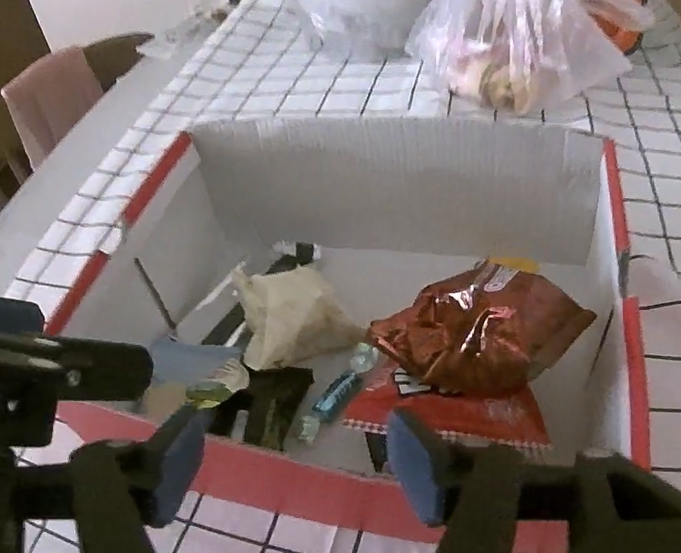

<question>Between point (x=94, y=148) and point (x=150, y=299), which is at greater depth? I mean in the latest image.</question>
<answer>Point (x=94, y=148) is the farther one.</answer>
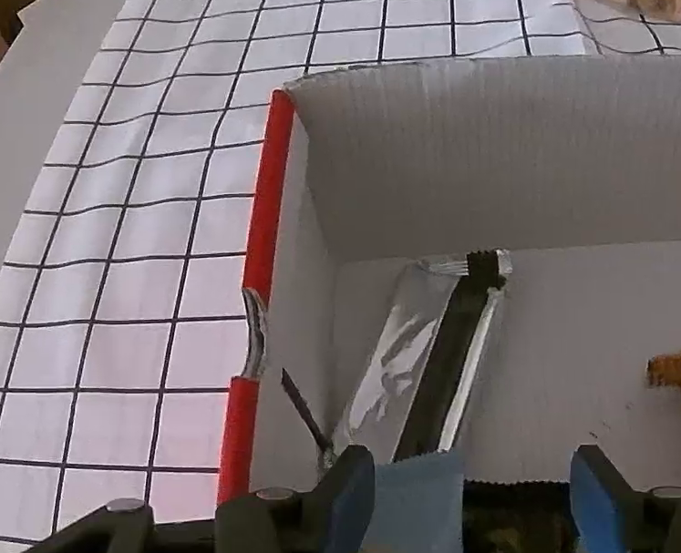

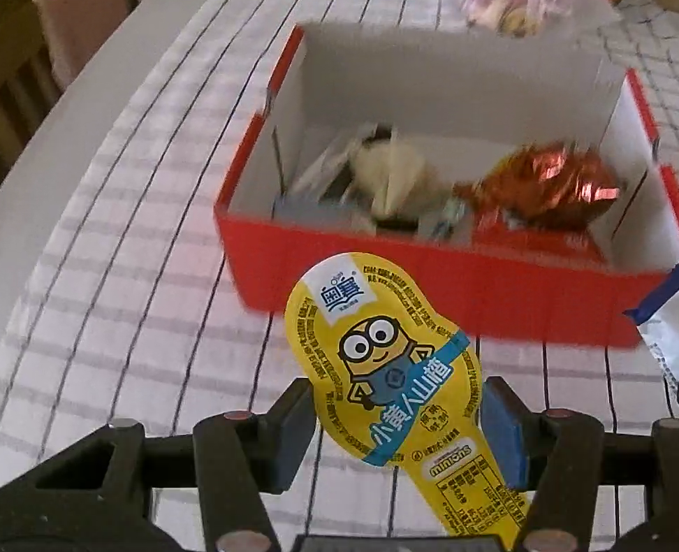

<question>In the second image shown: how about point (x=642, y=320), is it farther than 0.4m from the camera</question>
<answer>No</answer>
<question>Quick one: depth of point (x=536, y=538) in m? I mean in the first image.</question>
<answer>I'd say 0.21m.</answer>
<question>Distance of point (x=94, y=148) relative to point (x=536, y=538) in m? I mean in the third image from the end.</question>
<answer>approx 0.58m</answer>
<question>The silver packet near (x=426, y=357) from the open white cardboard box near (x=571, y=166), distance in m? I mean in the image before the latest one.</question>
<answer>Best guess: 0.10m.</answer>
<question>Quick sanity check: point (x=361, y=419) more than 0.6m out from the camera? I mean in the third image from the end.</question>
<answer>No</answer>
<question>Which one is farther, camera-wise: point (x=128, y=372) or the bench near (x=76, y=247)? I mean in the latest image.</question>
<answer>That would be the bench near (x=76, y=247).</answer>
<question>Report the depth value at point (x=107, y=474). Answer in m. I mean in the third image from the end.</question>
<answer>Somewhere near 0.08m.</answer>
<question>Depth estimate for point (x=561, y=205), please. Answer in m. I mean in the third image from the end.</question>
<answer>0.33m, roughly.</answer>
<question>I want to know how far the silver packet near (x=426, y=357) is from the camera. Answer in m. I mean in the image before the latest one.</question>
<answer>The camera is 0.26m from the silver packet near (x=426, y=357).</answer>
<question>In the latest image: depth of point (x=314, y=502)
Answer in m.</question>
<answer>About 0.28m.</answer>
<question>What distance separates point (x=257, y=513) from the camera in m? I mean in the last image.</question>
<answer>0.07m from the camera.</answer>
